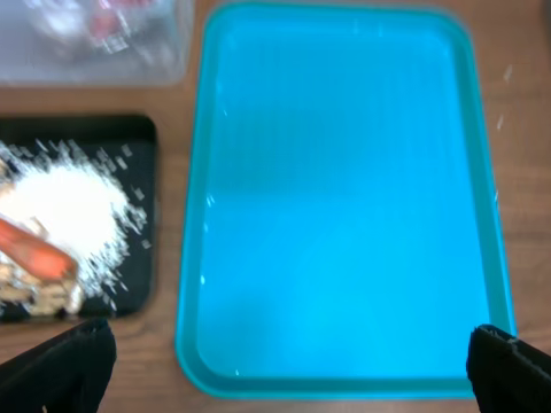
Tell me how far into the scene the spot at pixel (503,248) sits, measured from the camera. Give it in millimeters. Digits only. 349
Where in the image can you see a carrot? (14,239)
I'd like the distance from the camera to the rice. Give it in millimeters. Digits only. 362
